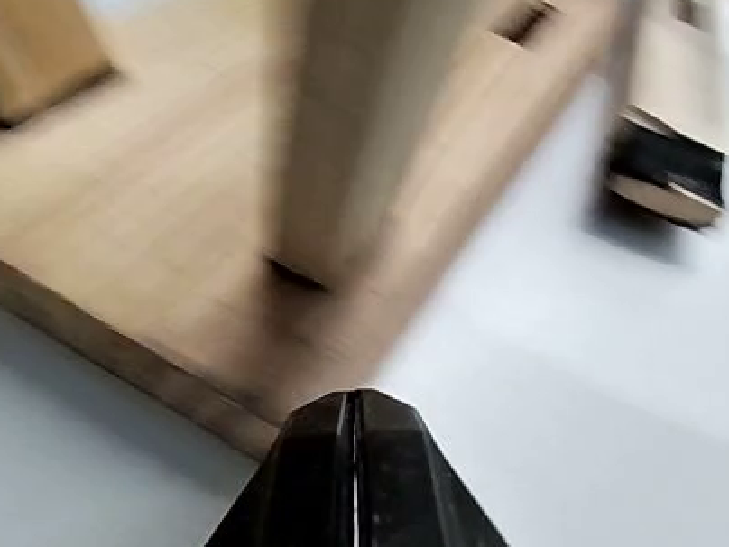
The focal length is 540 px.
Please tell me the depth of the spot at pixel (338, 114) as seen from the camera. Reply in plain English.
The camera is separated from the spot at pixel (338, 114) by 3.6 inches.
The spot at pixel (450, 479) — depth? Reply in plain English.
In camera coordinates, the spot at pixel (450, 479) has a depth of 2.6 inches.
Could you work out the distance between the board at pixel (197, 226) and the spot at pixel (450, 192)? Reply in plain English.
Measured point to point, the board at pixel (197, 226) and the spot at pixel (450, 192) are 2.6 inches apart.
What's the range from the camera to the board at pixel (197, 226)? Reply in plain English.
The distance between the lens and the board at pixel (197, 226) is 5.0 inches.
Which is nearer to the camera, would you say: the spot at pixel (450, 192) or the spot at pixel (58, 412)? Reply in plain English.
Measured from the camera, the closer of the spot at pixel (450, 192) and the spot at pixel (58, 412) is the spot at pixel (58, 412).
